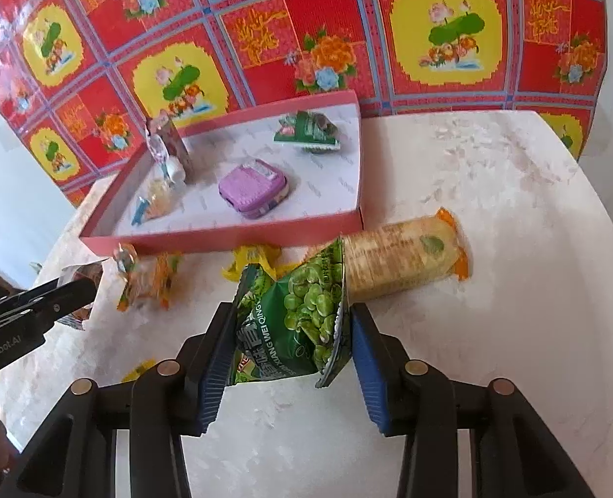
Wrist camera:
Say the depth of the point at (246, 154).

30.0 centimetres

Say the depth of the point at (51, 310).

13.0 centimetres

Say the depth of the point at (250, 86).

28.3 centimetres

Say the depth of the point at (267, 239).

20.4 centimetres

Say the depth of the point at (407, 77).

25.6 centimetres

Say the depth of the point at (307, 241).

20.2 centimetres

